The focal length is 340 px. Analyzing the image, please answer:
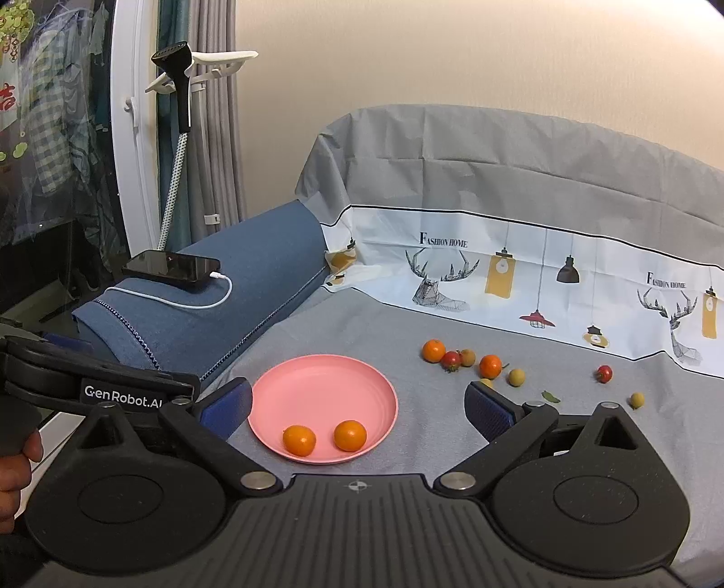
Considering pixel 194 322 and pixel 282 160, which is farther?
pixel 282 160

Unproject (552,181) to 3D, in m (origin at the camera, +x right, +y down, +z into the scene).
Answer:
(0.457, -0.289, 0.670)

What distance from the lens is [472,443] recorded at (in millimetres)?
398

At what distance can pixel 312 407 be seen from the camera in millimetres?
453

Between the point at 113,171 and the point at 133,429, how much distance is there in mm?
1276

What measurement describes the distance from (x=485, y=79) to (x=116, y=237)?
210.4cm

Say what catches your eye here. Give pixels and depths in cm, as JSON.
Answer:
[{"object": "patterned white cloth", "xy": [520, 271], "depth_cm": 73.8}, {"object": "garment steamer", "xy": [179, 91], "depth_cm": 69.1}, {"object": "pink plate", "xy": [316, 388], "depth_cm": 48.4}]

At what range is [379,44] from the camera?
797 mm

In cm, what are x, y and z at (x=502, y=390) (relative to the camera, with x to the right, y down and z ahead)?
(22.4, 13.6, 48.4)

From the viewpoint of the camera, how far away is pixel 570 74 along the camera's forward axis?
63.3 cm

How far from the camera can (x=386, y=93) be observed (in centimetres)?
86.1

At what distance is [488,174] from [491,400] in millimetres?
738

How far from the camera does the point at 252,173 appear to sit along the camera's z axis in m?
1.156

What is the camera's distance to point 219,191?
1.055 m

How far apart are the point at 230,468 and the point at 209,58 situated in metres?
0.925

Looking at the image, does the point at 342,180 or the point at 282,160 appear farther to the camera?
the point at 282,160

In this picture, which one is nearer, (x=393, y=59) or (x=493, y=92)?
(x=493, y=92)

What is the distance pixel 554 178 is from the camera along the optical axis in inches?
26.31
